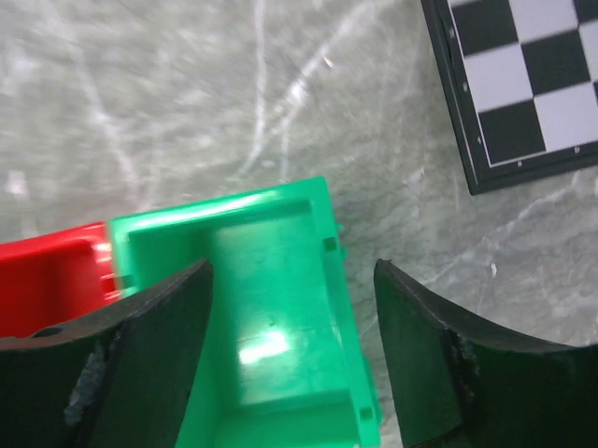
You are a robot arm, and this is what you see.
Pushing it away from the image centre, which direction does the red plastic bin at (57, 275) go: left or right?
left
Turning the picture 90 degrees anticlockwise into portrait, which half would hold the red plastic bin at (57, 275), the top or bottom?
bottom
